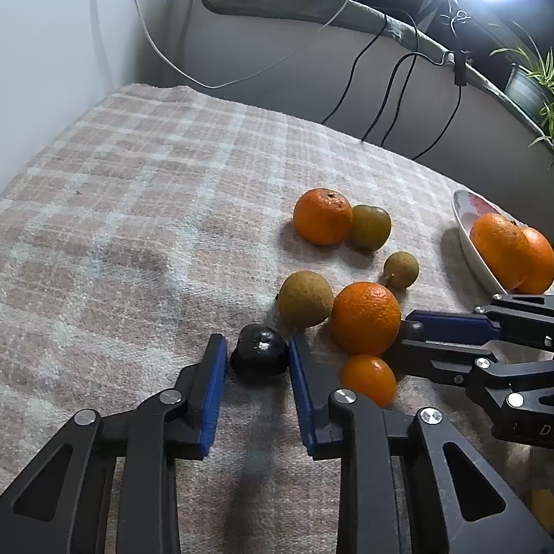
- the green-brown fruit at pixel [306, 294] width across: 2.5cm
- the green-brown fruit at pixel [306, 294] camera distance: 12.6cm
